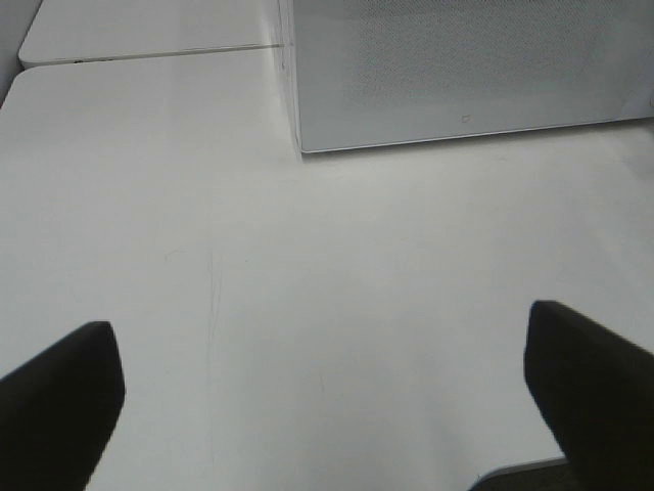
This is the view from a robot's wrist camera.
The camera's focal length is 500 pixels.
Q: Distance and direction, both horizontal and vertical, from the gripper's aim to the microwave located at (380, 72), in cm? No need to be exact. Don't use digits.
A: Right six centimetres; up four centimetres
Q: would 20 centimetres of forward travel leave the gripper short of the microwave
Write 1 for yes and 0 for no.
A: 1
